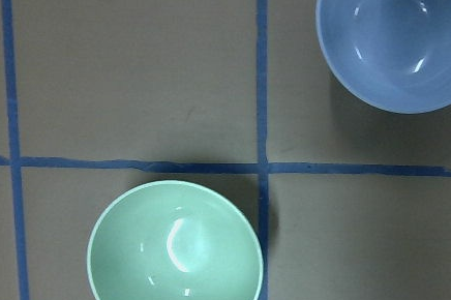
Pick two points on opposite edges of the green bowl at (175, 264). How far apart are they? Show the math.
Physical span ≈ 14.9 cm
Edges: (87, 264), (262, 264)
Span in the image = 262 - 87 = 175 px
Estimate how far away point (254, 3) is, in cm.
44.8
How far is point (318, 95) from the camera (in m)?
0.46
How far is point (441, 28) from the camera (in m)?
0.43
